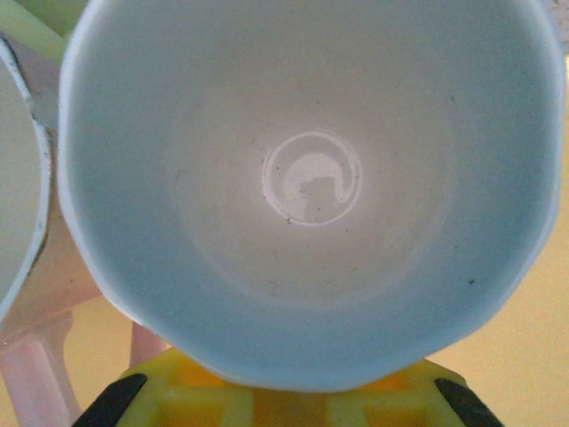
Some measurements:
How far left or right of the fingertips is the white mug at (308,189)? Seen from the wrist camera, the white mug at (308,189) is offset from the fingertips by 0.8 centimetres right.
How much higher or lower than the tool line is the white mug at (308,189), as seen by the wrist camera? The up/down offset of the white mug at (308,189) from the tool axis, in the gripper's own frame, is 1.7 centimetres up.
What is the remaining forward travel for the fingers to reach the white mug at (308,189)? The forward offset of the white mug at (308,189) from the gripper's fingertips along the gripper's axis is 6.5 centimetres.
